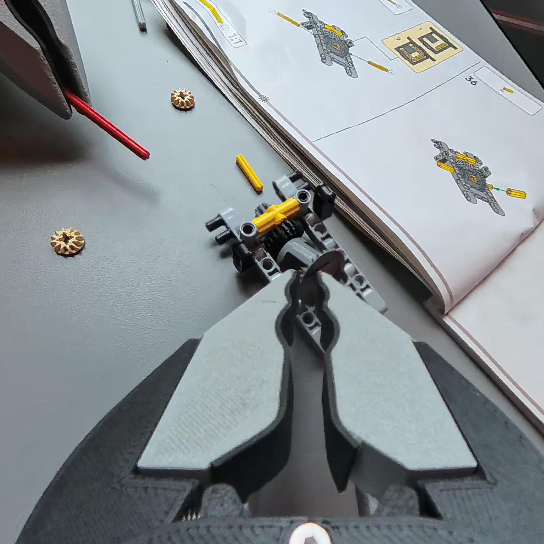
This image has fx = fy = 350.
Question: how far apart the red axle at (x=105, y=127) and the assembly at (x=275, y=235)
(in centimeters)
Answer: approx 9.1 cm

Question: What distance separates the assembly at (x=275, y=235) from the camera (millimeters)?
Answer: Its depth is about 168 mm.

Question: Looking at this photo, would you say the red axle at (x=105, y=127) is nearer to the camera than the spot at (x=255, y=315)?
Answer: No.

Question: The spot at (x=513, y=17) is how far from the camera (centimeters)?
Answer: 30.1 cm.

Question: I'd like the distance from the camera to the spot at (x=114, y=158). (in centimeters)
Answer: The spot at (x=114, y=158) sits about 19.5 cm away.

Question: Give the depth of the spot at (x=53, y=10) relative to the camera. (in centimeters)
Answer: Maybe 17.3 cm.

